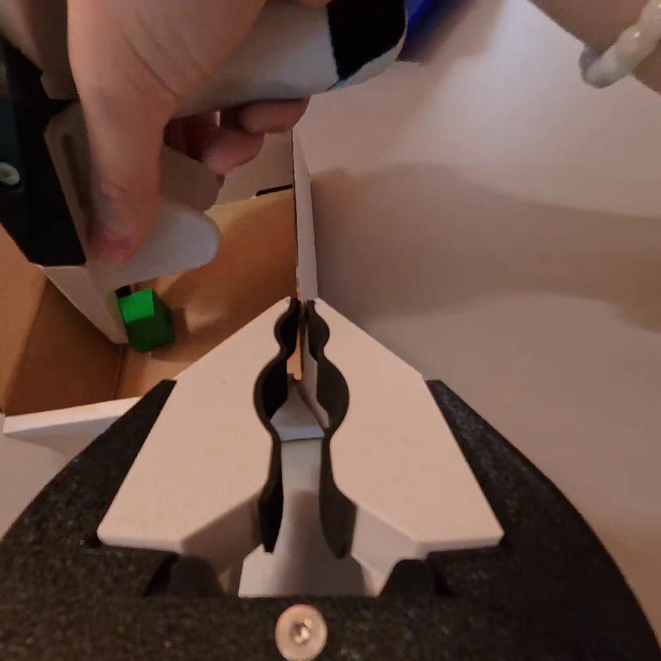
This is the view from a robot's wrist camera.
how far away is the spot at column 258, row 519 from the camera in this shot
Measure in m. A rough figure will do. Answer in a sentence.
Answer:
The spot at column 258, row 519 has a depth from the camera of 0.07 meters.
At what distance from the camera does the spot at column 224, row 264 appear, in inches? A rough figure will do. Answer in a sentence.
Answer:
From the lens, the spot at column 224, row 264 is about 9 inches away.
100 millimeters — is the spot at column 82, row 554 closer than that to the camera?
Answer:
yes
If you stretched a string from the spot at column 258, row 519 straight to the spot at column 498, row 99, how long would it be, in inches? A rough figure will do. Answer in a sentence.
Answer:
The estimated distance from the spot at column 498, row 99 to the spot at column 258, row 519 is 11 inches.
